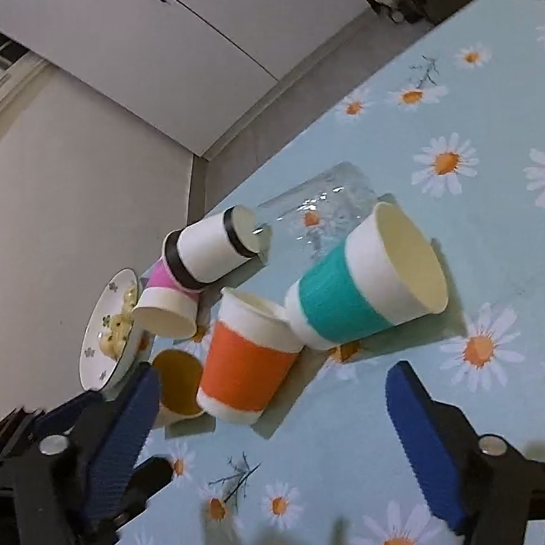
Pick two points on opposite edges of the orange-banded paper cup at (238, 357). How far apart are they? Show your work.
True size ≈ 6.2 cm
Edges: (209, 350), (288, 369)
Size in pixels = √((288 − 209)² + (369 − 350)²) = 81 px
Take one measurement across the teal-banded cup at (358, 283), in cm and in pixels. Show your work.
True size ≈ 6.0 cm
Edges: (329, 252), (398, 324)
Size in pixels = √((398 − 329)² + (324 − 252)²) = 100 px
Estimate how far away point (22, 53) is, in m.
1.186
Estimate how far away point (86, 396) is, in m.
0.239
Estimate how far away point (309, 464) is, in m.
0.257
